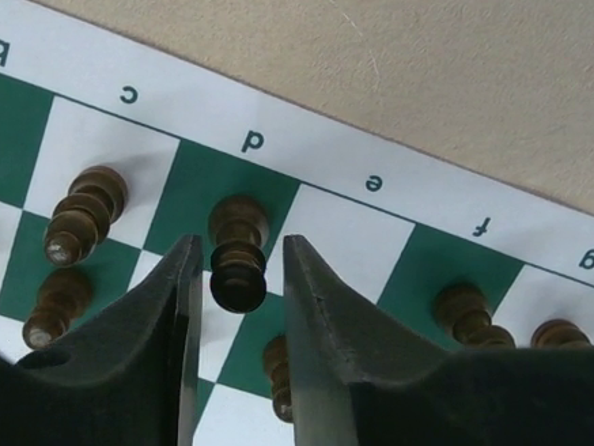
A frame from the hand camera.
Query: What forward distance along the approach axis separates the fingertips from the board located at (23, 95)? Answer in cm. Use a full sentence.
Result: The forward distance from the fingertips along the tool axis to the board is 4.1 cm.
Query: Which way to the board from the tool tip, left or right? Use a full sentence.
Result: For alignment with the board, the direction of travel is left.
